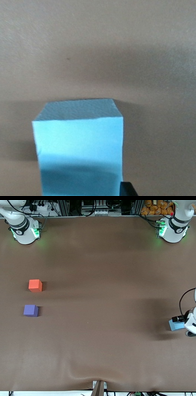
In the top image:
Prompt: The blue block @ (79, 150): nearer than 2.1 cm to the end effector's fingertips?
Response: No.

